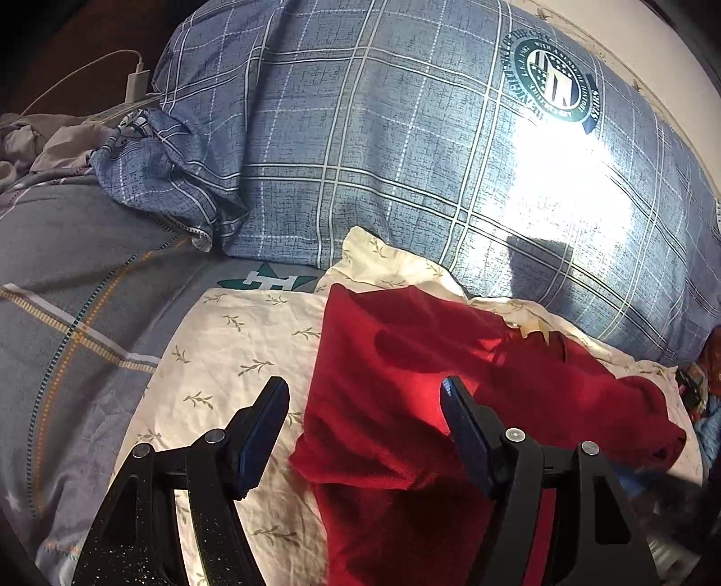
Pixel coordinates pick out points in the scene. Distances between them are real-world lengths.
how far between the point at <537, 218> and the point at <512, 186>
roughly 1.9 in

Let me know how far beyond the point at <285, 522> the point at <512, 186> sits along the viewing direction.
roughly 5.6 in

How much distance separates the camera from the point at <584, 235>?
roughly 10.5 in

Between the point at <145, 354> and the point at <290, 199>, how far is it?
roughly 8.7 in

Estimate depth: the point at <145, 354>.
roughly 7.6 in

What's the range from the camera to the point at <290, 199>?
roughly 11.4 in

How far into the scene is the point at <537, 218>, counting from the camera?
roughly 10.6 in

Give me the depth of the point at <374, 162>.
roughly 10.4 in

